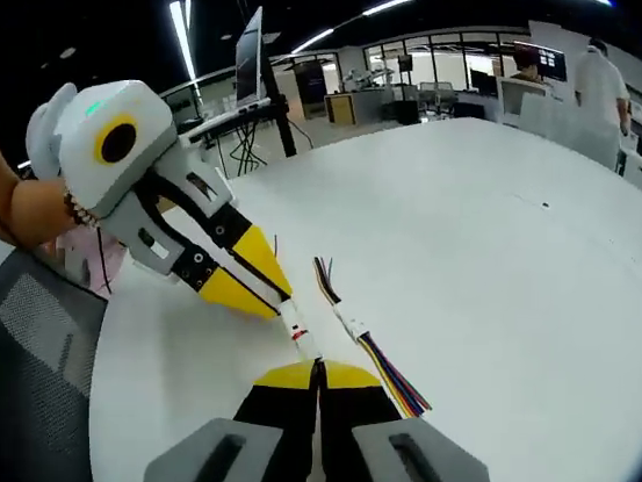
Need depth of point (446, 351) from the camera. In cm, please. 13.2 centimetres
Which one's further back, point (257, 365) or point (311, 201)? point (311, 201)
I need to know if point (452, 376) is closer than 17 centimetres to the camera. yes
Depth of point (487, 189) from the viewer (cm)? 28.8 centimetres
